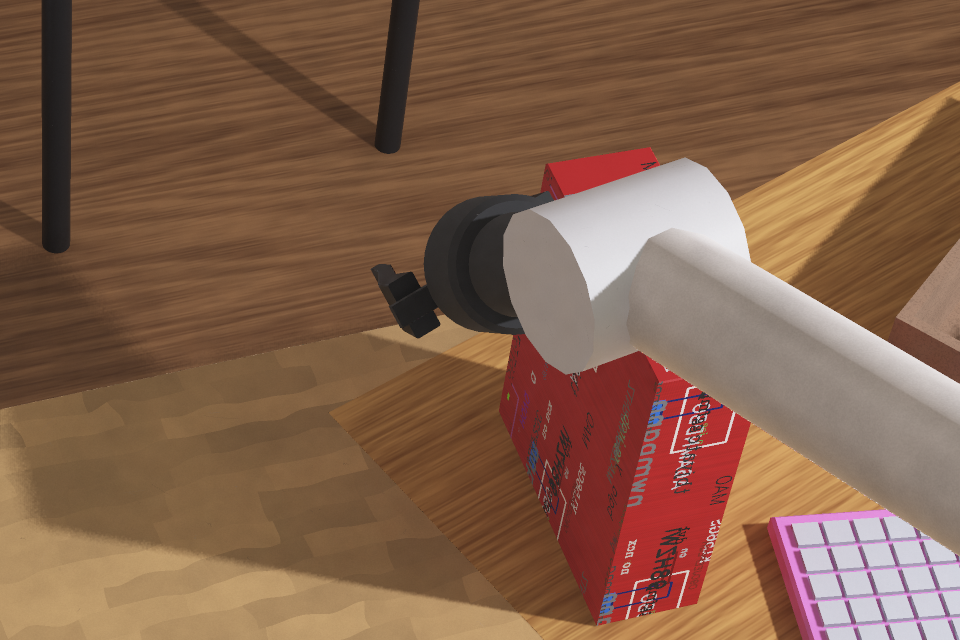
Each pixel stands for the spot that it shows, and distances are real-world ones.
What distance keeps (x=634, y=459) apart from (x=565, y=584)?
5.78 inches

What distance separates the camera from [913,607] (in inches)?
59.44

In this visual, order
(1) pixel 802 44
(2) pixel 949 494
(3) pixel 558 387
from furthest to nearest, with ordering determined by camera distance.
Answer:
1. (1) pixel 802 44
2. (3) pixel 558 387
3. (2) pixel 949 494

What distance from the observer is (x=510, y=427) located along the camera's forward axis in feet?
5.171

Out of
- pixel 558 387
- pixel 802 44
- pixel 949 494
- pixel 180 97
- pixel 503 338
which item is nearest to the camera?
pixel 949 494

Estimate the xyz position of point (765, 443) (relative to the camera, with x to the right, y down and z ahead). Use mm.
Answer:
(174, 75, 1601)

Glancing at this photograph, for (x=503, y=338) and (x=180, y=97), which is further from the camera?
(x=180, y=97)

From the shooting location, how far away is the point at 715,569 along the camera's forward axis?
5.019 ft

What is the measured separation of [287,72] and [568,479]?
143.8cm

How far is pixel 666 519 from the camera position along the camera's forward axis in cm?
143.4

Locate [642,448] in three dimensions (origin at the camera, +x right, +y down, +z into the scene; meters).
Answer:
(0.085, 0.067, 1.377)

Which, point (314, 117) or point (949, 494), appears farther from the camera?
point (314, 117)

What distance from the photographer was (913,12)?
120.52 inches

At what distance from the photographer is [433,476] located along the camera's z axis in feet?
5.092

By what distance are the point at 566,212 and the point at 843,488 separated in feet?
2.092

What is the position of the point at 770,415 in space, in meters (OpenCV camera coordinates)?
(0.104, 0.034, 0.938)

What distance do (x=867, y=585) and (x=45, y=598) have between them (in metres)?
0.468

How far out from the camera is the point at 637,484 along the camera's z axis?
140.0 cm

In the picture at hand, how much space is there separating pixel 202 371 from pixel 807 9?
160.3 cm

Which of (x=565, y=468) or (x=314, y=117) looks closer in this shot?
(x=565, y=468)

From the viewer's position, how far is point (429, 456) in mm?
1562

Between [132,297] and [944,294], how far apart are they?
1.158 meters

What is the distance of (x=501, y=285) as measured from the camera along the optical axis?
1.100m
